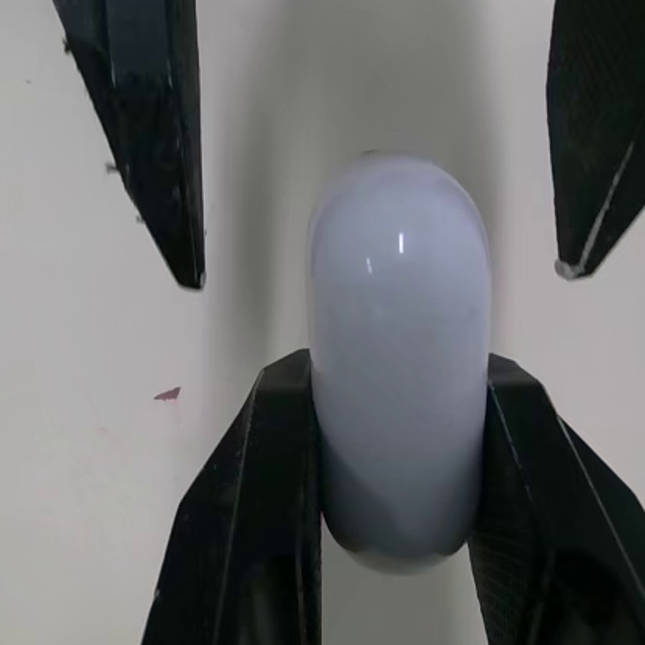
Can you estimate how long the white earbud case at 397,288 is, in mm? I make the white earbud case at 397,288 about 50mm.
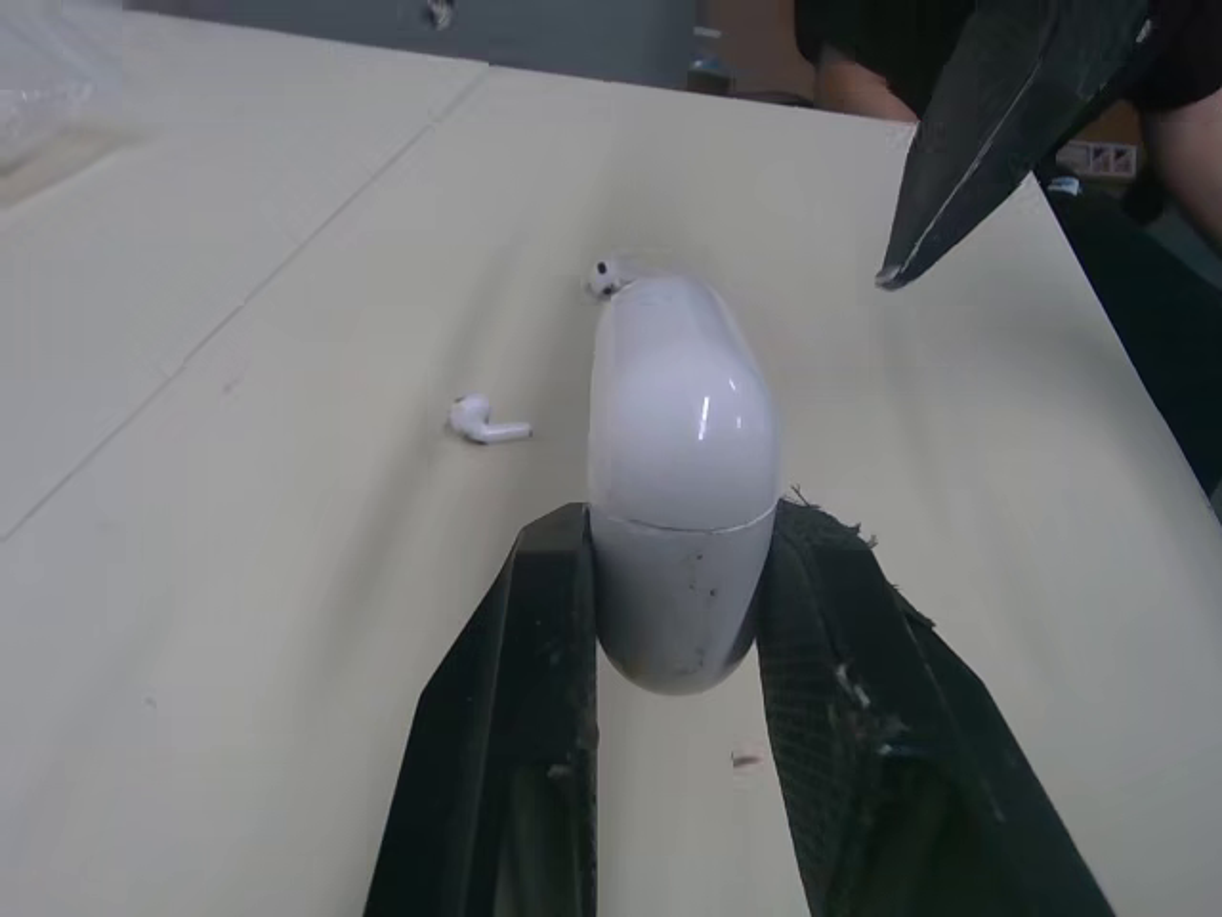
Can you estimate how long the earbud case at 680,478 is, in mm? I make the earbud case at 680,478 about 49mm.
